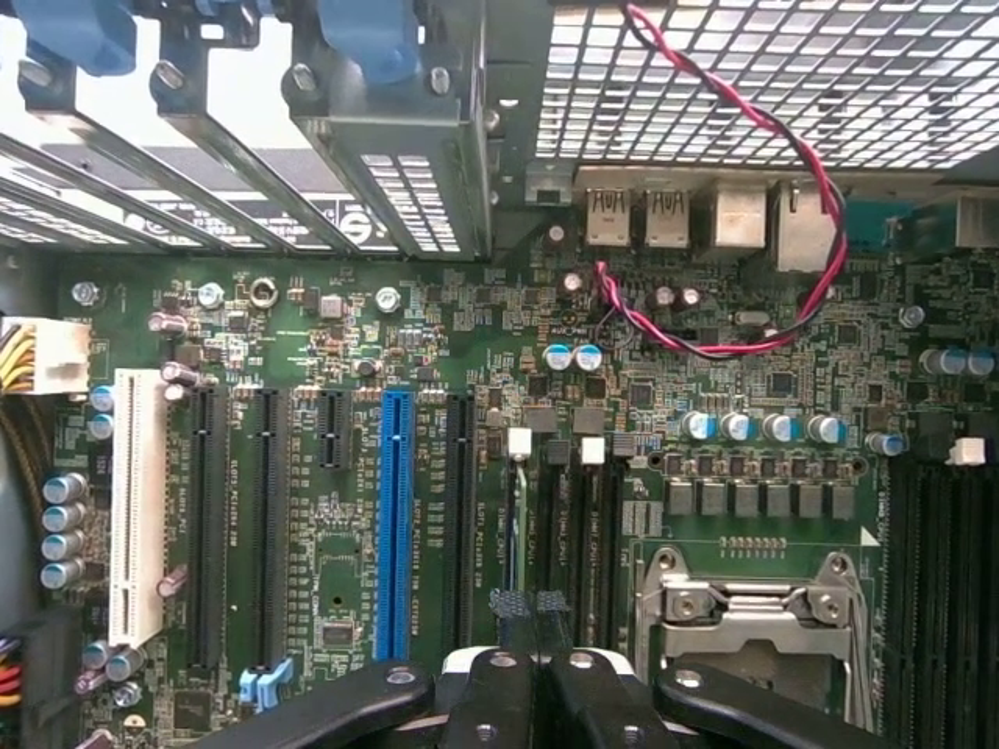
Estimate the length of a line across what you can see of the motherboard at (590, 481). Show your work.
True span ~ 26.3 cm
Edges: (91, 495), (887, 474)
Span in the image = sqrt((887 - 91)**2 + (495 - 474)**2) = 796 px
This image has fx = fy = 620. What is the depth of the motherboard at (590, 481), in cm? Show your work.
Depth = focal length * true span / span in the image = 620 * 26.3 / 796 = 20.5 cm
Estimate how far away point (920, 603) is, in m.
0.200
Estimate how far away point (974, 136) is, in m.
0.142
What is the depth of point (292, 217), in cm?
15.6
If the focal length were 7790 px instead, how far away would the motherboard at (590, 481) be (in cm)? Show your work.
Depth = focal length * true span / span in the image = 7790 * 26.3 / 796 = 257.4 cm
